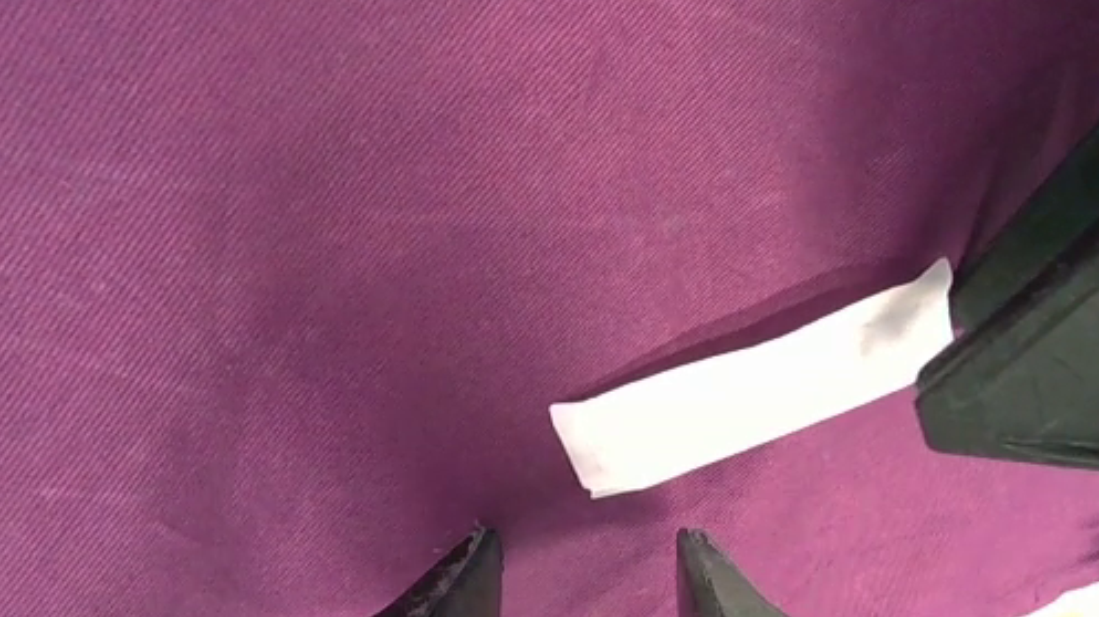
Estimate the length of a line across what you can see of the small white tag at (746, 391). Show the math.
Physical size ≈ 7.1 cm
Opposite edges: (570, 457), (947, 316)
Apparent size = sqrt((947 - 570)^2 + (457 - 316)^2) = 403 px
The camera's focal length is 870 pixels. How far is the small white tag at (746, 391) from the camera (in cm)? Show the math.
Depth = focal length * physical size / apparent size = 870 * 7.1 / 403 = 15.3 cm
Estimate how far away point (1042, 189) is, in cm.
13.4
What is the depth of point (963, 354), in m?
0.125
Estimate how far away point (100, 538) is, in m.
0.124
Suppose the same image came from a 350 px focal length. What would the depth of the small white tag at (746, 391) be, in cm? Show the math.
Depth = focal length * physical size / apparent size = 350 * 7.1 / 403 = 6.2 cm
